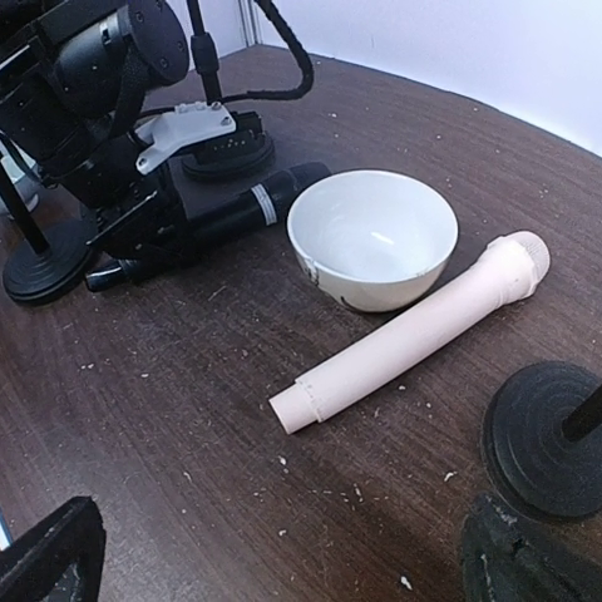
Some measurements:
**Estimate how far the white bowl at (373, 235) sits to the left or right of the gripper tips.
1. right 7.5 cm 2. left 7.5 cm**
1

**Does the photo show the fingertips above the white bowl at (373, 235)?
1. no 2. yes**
1

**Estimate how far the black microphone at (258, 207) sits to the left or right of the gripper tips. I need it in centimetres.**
Left 1.6 cm

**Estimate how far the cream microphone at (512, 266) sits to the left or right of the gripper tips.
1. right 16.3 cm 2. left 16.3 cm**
1

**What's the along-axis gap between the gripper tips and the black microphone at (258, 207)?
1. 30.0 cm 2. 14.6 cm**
1

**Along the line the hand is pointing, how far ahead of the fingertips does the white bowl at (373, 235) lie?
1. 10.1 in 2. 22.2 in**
1

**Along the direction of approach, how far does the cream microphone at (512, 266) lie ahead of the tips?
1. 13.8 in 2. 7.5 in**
2

